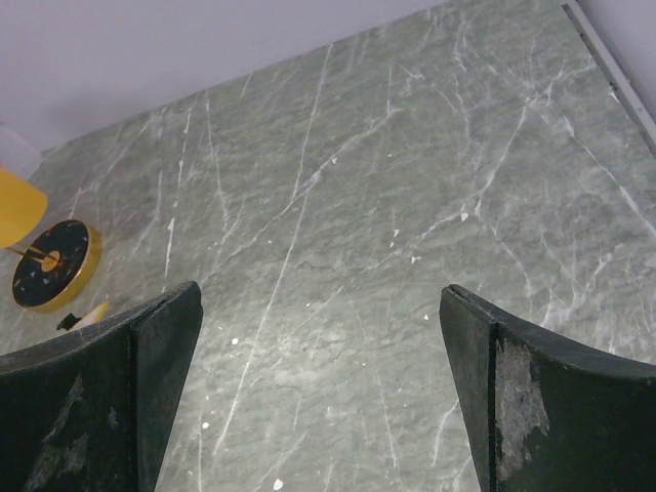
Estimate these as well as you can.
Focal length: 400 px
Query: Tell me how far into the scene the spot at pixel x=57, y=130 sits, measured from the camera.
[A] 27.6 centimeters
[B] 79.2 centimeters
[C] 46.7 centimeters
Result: B
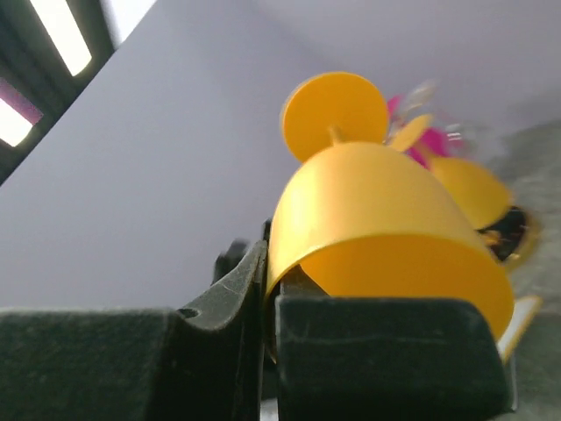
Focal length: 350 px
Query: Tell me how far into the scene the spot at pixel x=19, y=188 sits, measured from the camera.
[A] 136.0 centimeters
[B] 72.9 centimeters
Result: B
